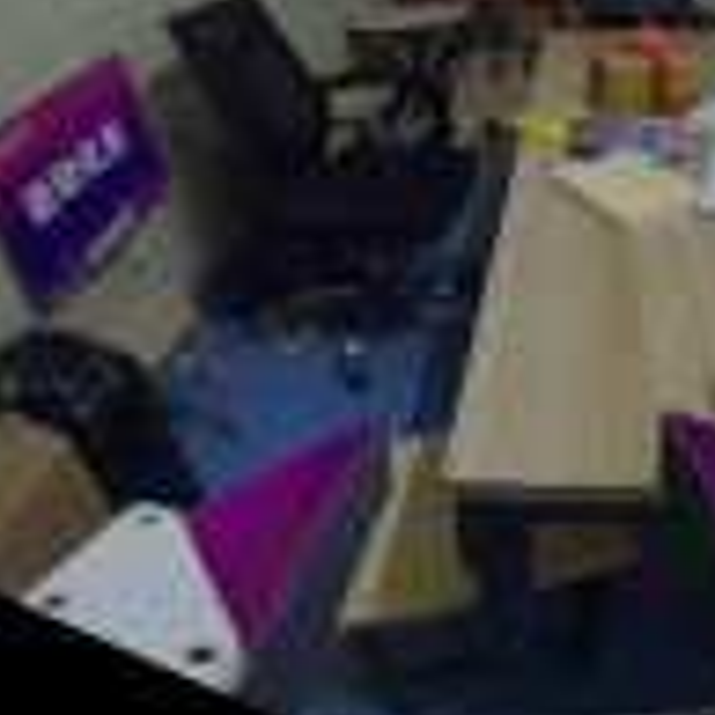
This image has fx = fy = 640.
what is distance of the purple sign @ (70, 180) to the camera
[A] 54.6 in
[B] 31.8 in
[A]
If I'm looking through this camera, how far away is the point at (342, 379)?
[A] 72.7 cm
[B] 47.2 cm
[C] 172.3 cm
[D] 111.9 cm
[C]
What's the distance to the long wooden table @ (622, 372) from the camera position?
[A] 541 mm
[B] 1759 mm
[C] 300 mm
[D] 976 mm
[A]
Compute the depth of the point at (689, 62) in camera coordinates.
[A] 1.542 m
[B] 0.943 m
[B]
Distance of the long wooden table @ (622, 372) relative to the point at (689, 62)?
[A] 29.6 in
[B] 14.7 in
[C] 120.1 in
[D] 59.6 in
[A]
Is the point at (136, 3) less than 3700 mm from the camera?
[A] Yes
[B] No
[A]
